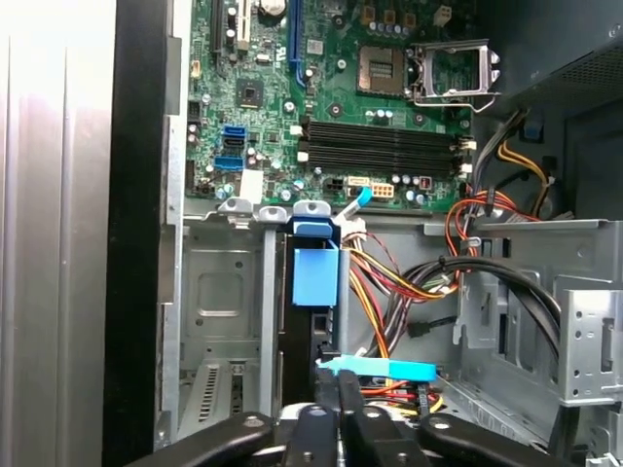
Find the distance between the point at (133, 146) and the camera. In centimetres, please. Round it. 15
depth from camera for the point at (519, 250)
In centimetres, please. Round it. 28
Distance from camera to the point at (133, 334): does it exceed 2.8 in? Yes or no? yes
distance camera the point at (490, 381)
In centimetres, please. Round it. 31
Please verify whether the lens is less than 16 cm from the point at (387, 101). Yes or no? no
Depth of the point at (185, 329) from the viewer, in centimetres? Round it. 32
